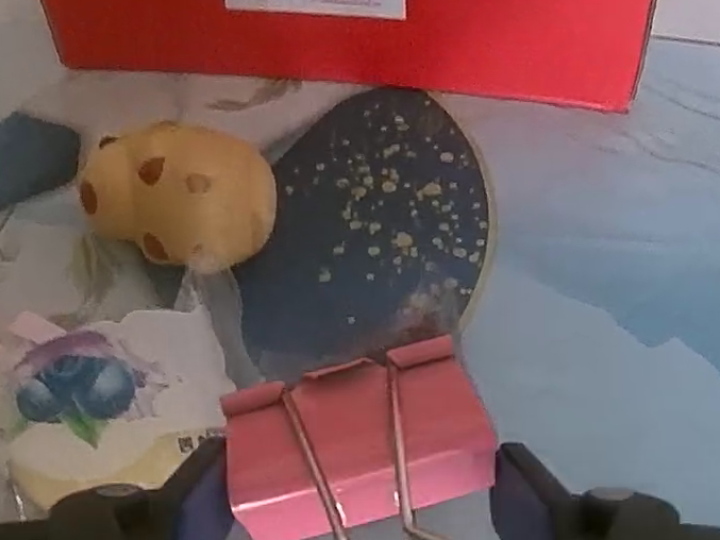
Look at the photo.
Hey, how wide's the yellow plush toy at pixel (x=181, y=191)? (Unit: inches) 1.9 inches
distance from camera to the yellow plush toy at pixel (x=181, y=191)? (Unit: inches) 9.9 inches
